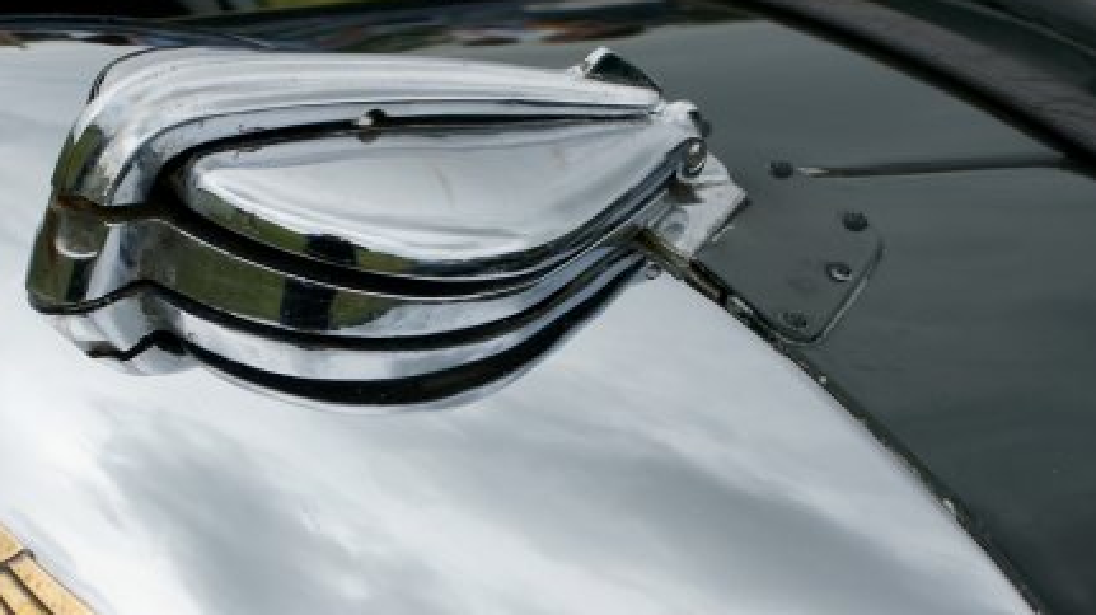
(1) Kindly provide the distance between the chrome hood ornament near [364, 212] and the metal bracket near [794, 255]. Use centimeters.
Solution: ~10.9 cm
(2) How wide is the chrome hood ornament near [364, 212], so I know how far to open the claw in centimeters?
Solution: ~7.4 cm
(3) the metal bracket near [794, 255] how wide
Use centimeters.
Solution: ~3.5 cm
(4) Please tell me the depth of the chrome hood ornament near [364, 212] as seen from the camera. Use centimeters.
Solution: ~70.0 cm
